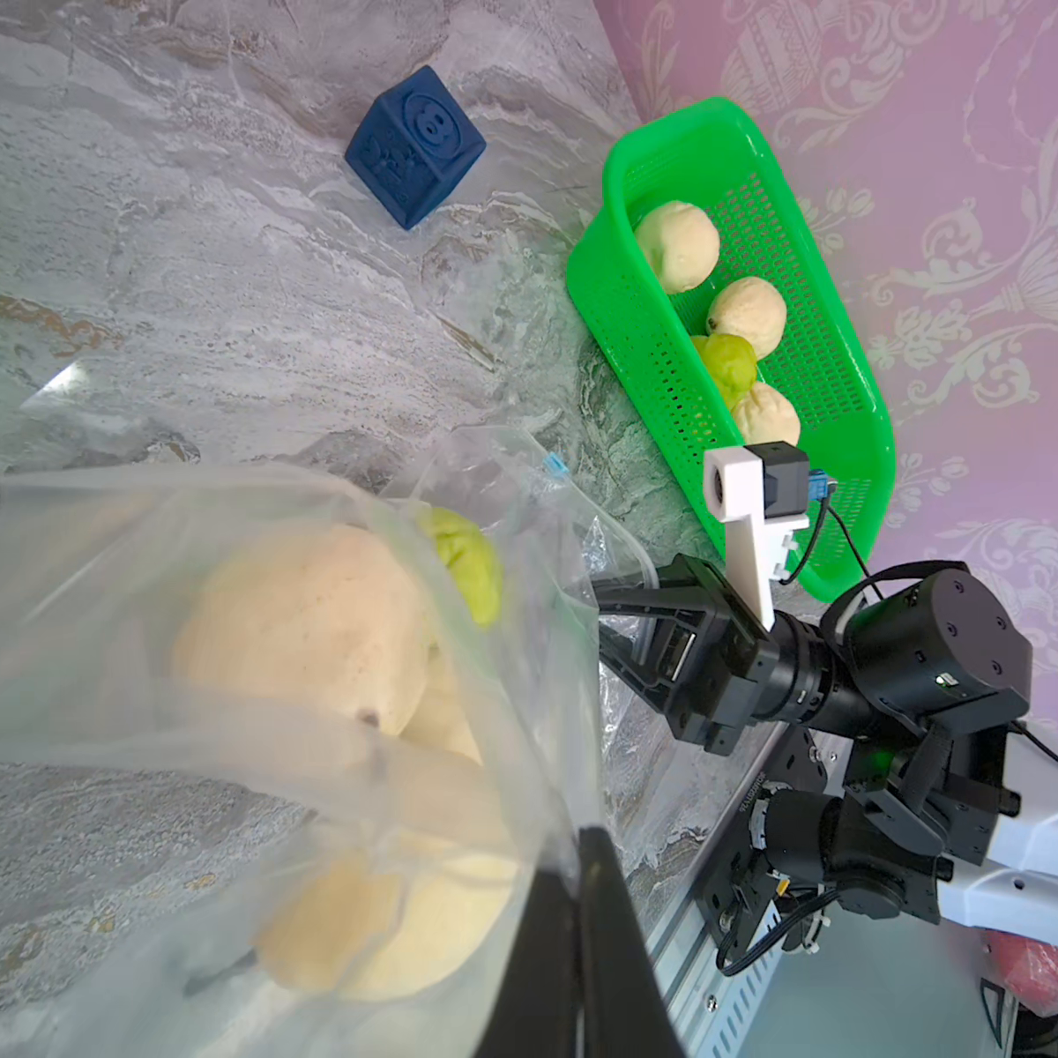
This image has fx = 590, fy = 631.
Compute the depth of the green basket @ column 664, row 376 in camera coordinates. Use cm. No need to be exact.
About 45 centimeters.
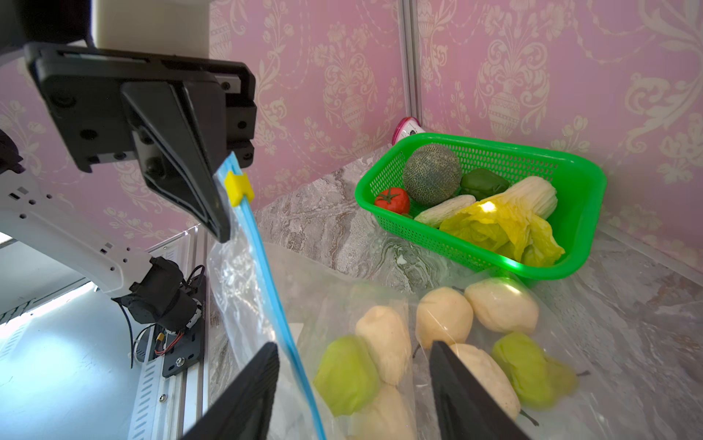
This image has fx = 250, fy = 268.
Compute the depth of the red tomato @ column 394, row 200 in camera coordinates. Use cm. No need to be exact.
About 51 centimeters.
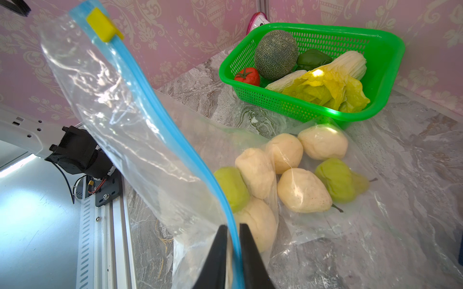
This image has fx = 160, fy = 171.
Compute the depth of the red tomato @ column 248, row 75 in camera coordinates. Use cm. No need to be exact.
About 45 centimeters.
